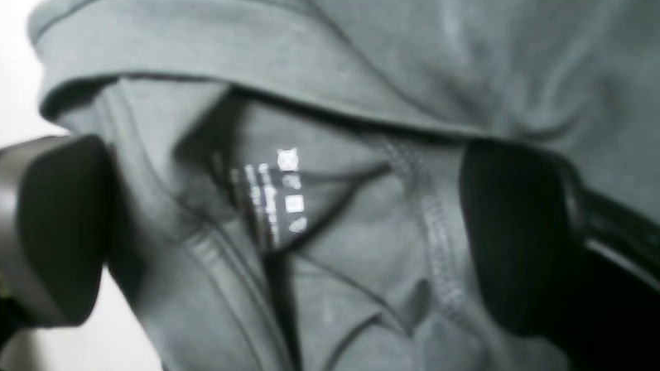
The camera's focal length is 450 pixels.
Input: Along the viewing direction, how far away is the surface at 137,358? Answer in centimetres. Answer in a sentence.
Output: The surface at 137,358 sits 21.4 centimetres from the camera.
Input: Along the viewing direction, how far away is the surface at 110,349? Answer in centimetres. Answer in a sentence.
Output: The surface at 110,349 sits 21.9 centimetres from the camera.
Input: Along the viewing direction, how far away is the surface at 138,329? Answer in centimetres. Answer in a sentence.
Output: The surface at 138,329 sits 20.7 centimetres from the camera.
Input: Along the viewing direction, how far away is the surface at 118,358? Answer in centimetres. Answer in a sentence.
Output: The surface at 118,358 sits 21.9 centimetres from the camera.
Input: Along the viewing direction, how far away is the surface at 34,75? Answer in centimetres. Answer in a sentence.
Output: The surface at 34,75 sits 17.8 centimetres from the camera.
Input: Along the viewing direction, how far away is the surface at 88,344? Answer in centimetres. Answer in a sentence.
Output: The surface at 88,344 sits 22.3 centimetres from the camera.
